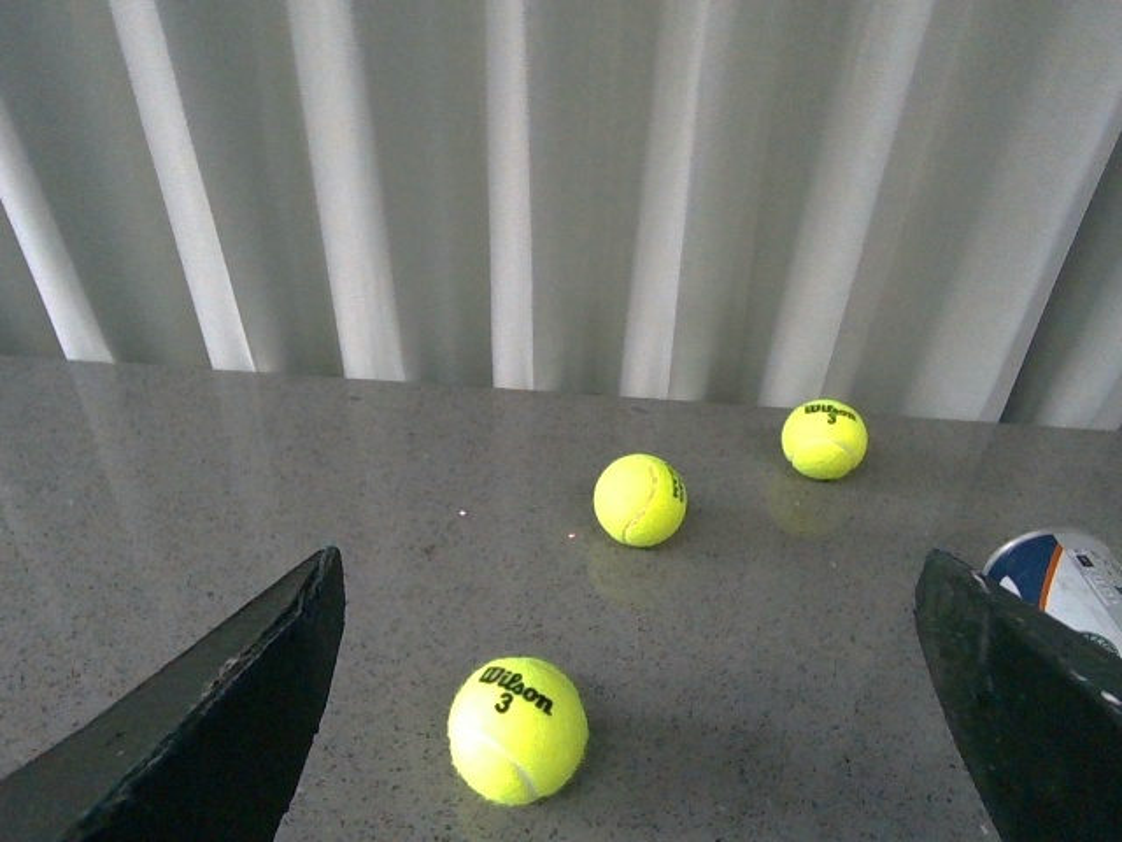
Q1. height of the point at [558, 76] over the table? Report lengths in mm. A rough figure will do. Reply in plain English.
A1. Its height is 295 mm.

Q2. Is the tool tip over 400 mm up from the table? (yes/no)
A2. No.

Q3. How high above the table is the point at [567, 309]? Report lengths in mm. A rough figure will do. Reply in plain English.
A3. It's 90 mm up.

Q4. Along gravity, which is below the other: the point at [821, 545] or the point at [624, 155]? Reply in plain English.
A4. The point at [821, 545] is lower.

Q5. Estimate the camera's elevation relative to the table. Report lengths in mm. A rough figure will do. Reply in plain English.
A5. It's 333 mm up.

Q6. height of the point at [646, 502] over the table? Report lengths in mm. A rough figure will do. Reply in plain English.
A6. It's 52 mm up.

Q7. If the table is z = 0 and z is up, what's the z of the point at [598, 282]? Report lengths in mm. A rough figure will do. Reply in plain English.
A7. It's 116 mm up.

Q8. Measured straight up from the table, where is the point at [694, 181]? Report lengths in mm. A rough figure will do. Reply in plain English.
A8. Its height is 220 mm.

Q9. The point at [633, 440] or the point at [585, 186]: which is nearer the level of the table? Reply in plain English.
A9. It's the point at [633, 440].

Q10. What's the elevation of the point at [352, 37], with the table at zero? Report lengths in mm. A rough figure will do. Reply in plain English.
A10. Its height is 315 mm.

